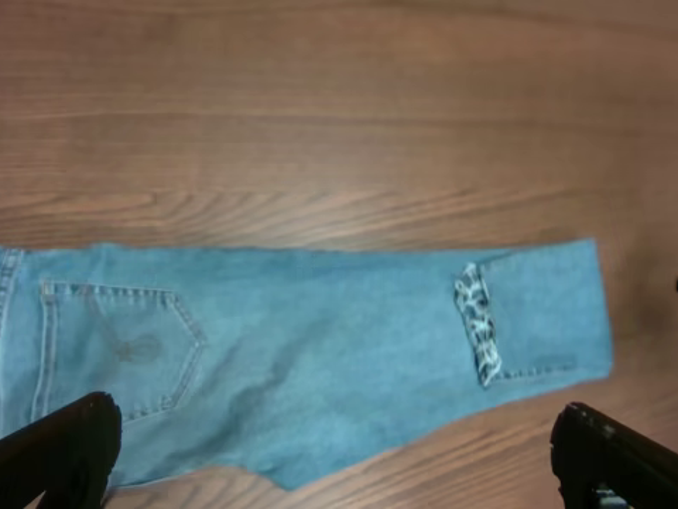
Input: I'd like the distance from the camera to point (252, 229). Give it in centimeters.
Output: Approximately 48.9 cm.
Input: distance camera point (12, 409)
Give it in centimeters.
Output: The camera is 37.2 cm from point (12, 409).
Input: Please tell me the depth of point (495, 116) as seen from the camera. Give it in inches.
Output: The camera is 23.7 in from point (495, 116).
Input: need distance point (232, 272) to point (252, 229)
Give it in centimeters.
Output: I get 5.2 cm.
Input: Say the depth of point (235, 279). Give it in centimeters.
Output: Looks like 46.5 cm.
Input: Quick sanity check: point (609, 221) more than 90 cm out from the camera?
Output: no
